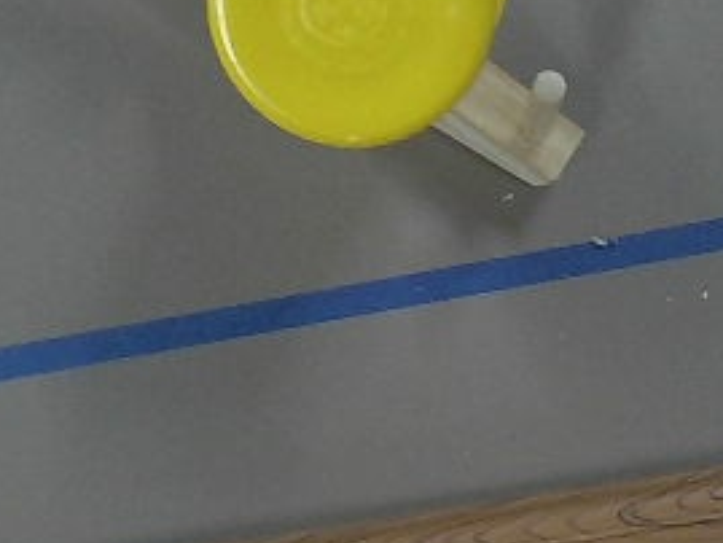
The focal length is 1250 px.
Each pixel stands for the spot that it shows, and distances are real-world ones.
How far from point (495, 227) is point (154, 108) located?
0.369 feet

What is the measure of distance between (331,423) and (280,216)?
2.60 inches

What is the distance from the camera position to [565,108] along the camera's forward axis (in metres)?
0.395

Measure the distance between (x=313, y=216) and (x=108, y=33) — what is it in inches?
3.41

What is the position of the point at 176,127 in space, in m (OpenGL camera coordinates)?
(-0.057, 0.045, -0.395)

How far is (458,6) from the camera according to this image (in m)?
0.291

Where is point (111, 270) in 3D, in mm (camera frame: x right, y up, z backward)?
(-76, 0, -386)

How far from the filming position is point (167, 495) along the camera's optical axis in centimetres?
37.4

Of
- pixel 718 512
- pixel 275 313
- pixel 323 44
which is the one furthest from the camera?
pixel 275 313

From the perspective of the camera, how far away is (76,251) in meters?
0.388

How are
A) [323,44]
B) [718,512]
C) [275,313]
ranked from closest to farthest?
[323,44] < [718,512] < [275,313]

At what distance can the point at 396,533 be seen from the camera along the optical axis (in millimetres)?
358

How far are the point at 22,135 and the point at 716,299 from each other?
0.724ft

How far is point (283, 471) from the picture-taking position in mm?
374

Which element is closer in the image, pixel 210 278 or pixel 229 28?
pixel 229 28

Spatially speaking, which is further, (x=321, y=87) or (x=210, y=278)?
(x=210, y=278)

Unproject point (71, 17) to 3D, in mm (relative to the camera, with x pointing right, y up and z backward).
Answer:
(-91, 80, -401)

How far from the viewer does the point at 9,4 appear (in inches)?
15.84

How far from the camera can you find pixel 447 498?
1.221 ft

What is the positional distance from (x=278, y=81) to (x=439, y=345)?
0.115 m

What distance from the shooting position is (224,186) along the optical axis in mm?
391

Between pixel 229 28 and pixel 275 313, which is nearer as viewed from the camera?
pixel 229 28

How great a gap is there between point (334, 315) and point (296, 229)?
0.096ft
